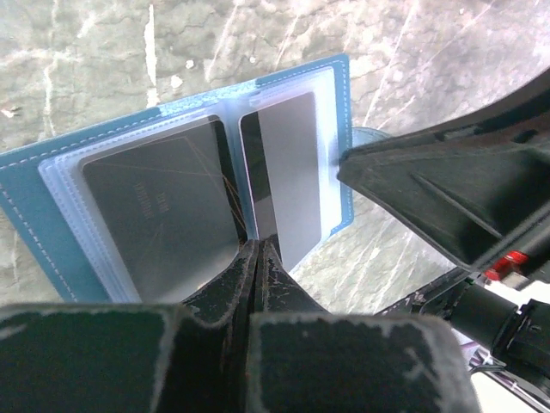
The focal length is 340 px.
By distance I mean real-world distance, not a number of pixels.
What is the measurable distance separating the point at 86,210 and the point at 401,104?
0.644 feet

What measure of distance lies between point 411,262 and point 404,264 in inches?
0.50

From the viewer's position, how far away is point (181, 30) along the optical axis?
12.2cm

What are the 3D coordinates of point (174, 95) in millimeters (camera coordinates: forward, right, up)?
(129, -38, 44)

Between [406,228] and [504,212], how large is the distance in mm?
139

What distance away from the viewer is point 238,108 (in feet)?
0.44

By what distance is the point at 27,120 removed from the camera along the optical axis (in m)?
0.10

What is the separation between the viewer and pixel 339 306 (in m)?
0.27

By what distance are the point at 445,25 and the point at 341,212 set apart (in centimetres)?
14.3

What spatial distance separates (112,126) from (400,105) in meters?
0.18

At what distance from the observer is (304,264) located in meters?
0.22

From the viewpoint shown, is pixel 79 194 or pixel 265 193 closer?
pixel 79 194

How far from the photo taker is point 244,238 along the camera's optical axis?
15.3cm

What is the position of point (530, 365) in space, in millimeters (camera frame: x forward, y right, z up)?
(329, 253, -154)

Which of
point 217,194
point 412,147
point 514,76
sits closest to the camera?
point 217,194

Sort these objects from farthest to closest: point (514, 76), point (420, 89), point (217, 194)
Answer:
point (514, 76) > point (420, 89) > point (217, 194)

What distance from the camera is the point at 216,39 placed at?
0.13m

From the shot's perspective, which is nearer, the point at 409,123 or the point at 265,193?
the point at 265,193

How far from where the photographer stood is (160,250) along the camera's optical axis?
5.09 inches

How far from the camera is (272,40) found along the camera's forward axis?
14.6 cm

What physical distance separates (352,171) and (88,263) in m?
0.13

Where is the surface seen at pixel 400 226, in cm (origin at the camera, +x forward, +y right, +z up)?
(28.3, 10.7, -1.5)

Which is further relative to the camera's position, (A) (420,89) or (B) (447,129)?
(A) (420,89)
